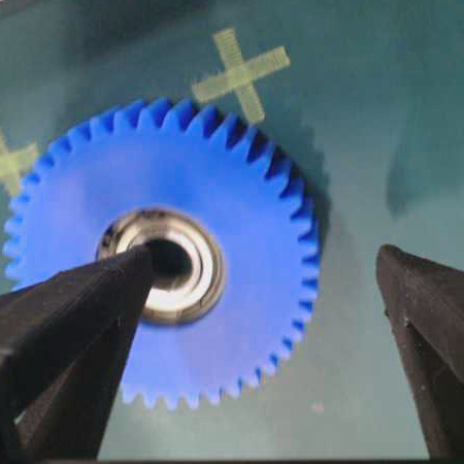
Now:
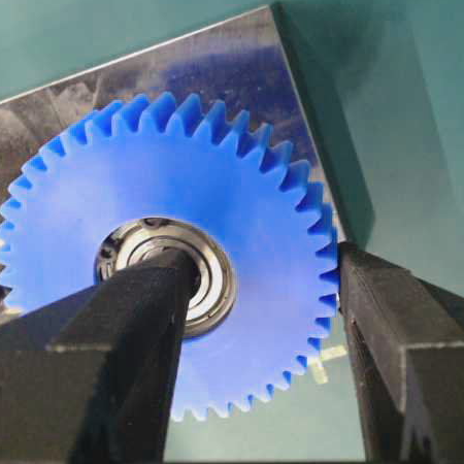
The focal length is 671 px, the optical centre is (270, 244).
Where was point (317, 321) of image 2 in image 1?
moved
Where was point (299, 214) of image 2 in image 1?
moved
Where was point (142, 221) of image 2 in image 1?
moved
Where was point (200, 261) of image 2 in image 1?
moved
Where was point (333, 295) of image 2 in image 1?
moved
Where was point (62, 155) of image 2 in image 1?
moved
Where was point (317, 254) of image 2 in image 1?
moved
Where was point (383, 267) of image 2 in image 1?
on the gripper
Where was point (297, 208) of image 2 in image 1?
moved
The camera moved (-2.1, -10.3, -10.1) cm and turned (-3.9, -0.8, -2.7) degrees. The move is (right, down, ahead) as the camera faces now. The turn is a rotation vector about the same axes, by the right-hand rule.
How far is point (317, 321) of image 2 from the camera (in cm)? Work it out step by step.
Match in image 1: it moved, so can't triangulate
Depth ≈ 16.2 cm
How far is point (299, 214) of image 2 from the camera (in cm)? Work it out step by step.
Match in image 1: it moved, so can't triangulate
Depth ≈ 14.9 cm
